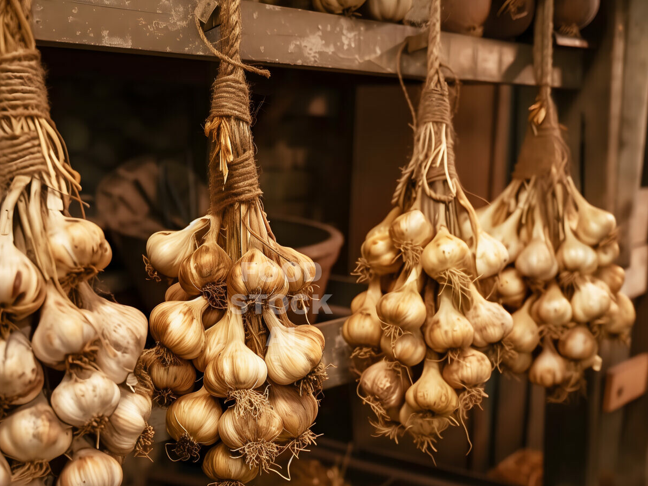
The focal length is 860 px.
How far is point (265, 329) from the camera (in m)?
0.72
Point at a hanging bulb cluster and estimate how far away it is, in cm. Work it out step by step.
Location: (426, 291)
Endpoints: (420, 446), (436, 4)
Span in the image = √((436 − 420)² + (446 − 4)²) = 442 px
Actual span ≈ 43.1 cm
Depth = focal length × actual span / span in the image = 860 × 43.1 / 442 = 83.9 cm
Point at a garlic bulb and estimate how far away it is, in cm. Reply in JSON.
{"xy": [1, 273], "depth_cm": 57.7}
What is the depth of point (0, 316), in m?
0.58
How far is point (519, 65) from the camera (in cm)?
102.3
